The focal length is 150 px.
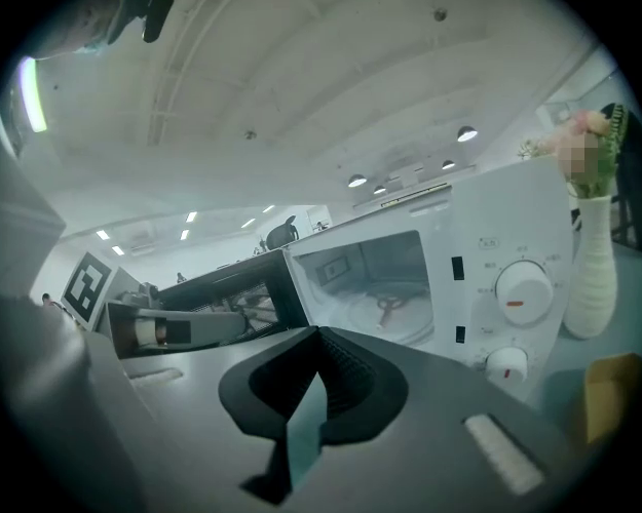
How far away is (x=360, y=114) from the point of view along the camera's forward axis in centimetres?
246.7

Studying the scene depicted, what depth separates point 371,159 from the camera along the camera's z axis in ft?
12.66

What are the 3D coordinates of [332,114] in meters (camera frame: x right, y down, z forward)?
(0.228, -2.857, 2.450)

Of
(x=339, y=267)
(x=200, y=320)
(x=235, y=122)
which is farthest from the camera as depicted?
(x=235, y=122)

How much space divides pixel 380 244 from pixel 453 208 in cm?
36.3

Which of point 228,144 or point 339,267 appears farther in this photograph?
point 228,144

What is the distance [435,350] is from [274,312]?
1.056ft

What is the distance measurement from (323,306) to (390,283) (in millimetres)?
208

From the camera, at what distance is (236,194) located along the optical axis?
106.43 inches

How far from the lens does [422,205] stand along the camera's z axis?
12.4 centimetres

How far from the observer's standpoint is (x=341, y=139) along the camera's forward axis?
10.231ft

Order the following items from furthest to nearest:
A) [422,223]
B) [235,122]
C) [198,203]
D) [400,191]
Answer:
[400,191] → [198,203] → [235,122] → [422,223]

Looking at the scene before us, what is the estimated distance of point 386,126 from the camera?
8.983 ft

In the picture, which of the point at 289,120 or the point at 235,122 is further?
the point at 289,120

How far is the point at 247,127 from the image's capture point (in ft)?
6.71

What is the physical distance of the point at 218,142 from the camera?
78.72 inches

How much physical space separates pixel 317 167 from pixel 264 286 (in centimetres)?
417.8

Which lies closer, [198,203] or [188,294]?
[188,294]

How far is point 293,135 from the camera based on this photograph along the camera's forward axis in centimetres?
265.5

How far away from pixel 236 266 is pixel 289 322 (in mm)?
184

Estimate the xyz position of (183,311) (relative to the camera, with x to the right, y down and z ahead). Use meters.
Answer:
(-0.283, 0.116, 0.251)

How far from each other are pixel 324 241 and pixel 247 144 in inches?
127.90

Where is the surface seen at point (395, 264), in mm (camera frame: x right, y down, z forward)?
(226, 24, 442)
